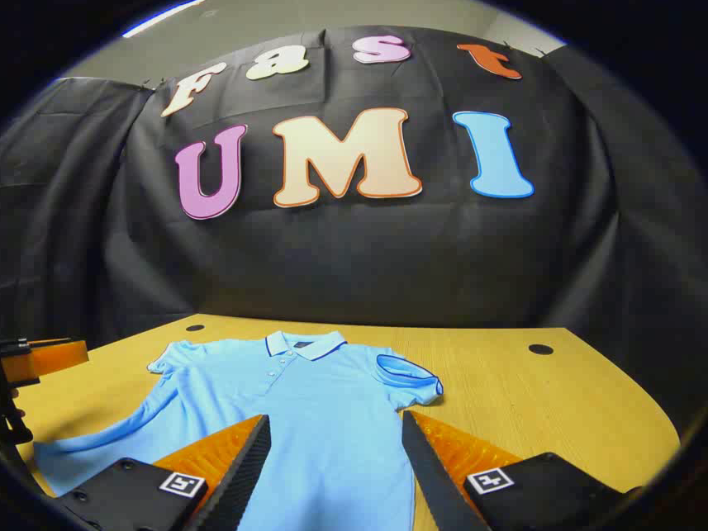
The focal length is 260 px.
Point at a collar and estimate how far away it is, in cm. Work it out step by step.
Pixel: (328, 341)
Edge pixels: (266, 346), (339, 346)
Apparent size = 339 - 266 = 73 px
Actual size ≈ 15.0 cm
Depth = focal length * actual size / apparent size = 260 * 15.0 / 73 = 53.4 cm
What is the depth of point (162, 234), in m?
0.705
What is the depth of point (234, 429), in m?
0.117
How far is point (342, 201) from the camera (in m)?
0.588
